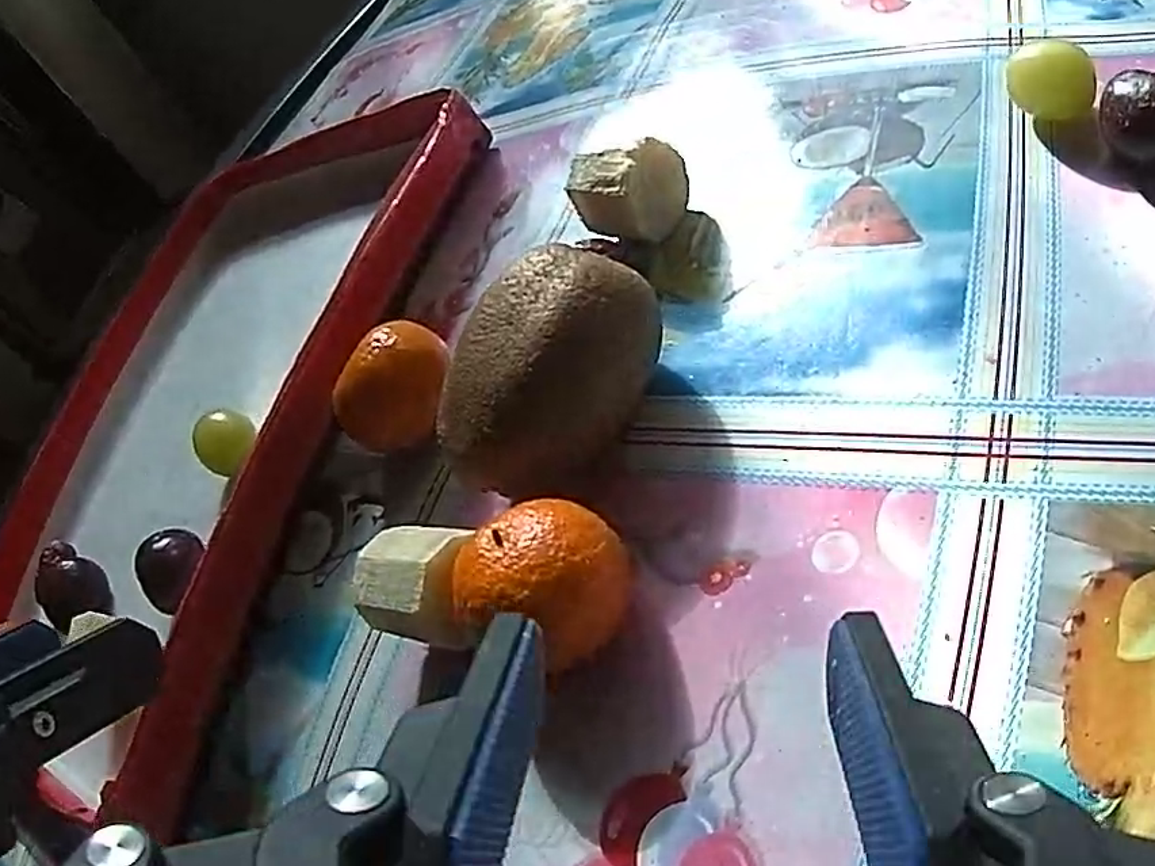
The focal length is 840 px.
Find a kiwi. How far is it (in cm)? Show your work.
Position in the image: (550, 363)
Opposite edges: (494, 489), (602, 255)
Span in pixels = √((602 − 494)² + (489 − 255)²) = 258 px
True span ≈ 5.8 cm
Distance from the camera = focal length × true span ÷ span in pixels = 840 × 5.8 ÷ 258 = 18.9 cm
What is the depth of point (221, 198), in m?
0.384
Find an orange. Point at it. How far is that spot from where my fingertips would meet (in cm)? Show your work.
Where the fingertips would meet: pixel (686, 659), depth ≈ 12.9 cm
Orange: pixel (550, 560), depth ≈ 15.3 cm
Ahead = object depth − fingertip depth = 15.3 − 12.9 = 2.4 cm
Right of the fingertips ≈ -2.5 cm
Down from the fingertips ≈ -1.2 cm
Total distance = √(ahead² + right² + down²) = √(2.4² + (-2.5)² + (-1.2)²) = 3.7 cm
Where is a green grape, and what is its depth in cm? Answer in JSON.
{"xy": [1045, 76], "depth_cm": 18.8}
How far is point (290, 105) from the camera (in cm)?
48.2
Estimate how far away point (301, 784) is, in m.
0.181
